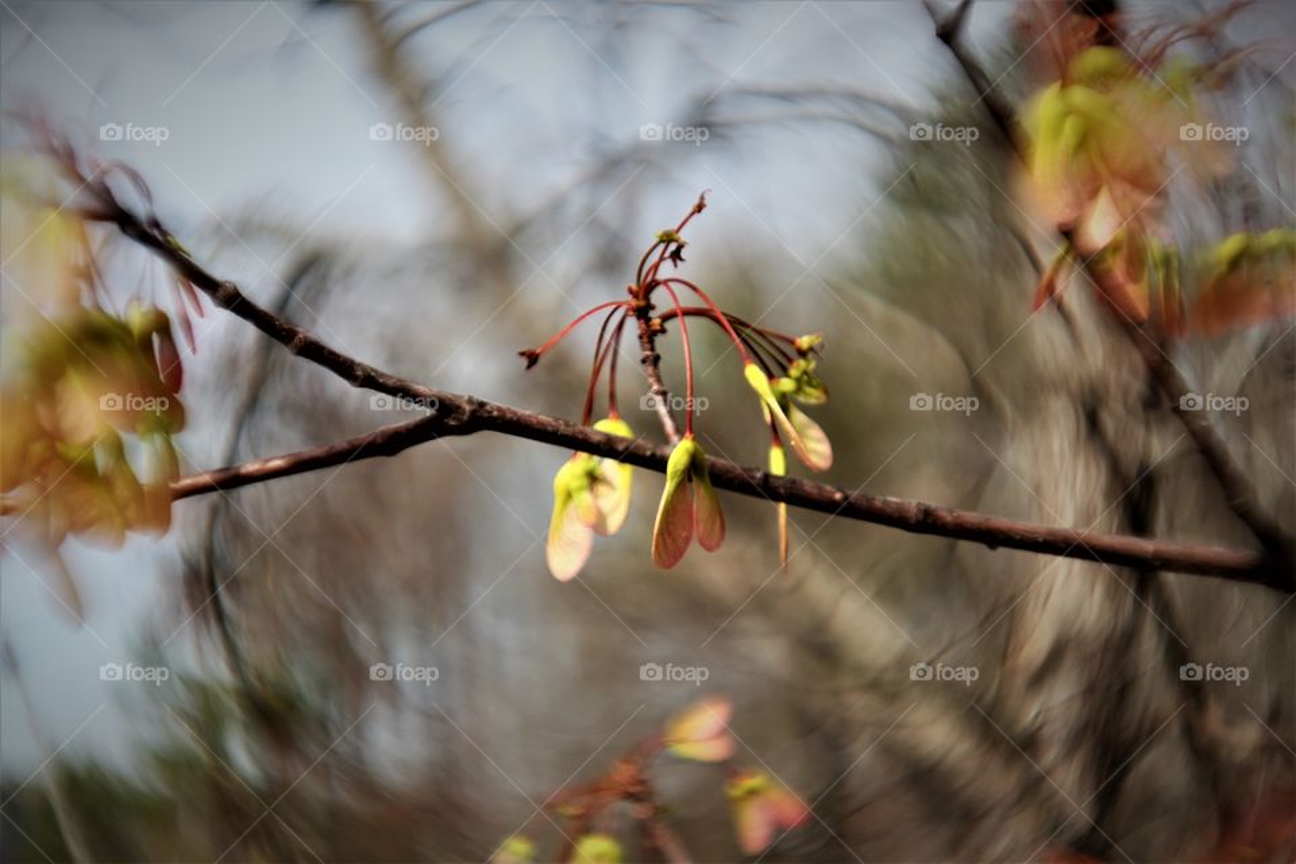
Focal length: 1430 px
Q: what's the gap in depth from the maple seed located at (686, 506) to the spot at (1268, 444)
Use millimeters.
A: Roughly 100mm
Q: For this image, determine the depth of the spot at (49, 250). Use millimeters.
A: Roughly 214mm
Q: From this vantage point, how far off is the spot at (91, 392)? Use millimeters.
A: Roughly 207mm
